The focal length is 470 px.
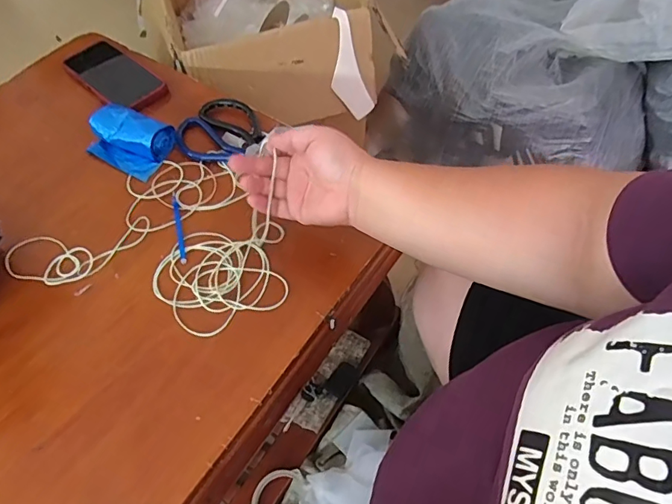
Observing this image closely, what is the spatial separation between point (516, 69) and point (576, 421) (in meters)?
0.79

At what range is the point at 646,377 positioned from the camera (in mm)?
202

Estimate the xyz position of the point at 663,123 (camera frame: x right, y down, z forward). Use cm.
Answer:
(60.9, -23.8, 87.5)

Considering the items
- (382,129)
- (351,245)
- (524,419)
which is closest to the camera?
(524,419)

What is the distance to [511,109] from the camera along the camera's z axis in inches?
32.78

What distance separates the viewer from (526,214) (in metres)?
0.35

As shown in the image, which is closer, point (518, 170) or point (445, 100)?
point (518, 170)

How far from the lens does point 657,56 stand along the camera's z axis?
783 millimetres

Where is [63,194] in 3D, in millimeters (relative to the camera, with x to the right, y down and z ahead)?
(-332, -70, 574)

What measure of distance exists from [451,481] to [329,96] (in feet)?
2.18

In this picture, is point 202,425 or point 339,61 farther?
point 339,61

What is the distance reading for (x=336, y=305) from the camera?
484mm

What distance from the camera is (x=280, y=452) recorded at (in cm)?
71.5

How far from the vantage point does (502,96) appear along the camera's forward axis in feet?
2.71

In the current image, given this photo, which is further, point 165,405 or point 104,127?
point 104,127

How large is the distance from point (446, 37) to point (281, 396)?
769mm

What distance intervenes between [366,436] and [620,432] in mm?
514

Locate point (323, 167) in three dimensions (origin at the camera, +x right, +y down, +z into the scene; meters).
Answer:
(-0.011, -0.076, 0.425)

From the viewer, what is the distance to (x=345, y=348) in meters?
0.79

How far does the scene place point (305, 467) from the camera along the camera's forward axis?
699mm

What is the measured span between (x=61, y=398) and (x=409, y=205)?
364mm

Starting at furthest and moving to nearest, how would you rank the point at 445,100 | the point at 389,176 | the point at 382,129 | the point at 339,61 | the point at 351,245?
the point at 382,129, the point at 445,100, the point at 339,61, the point at 351,245, the point at 389,176

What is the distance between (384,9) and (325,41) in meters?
1.07
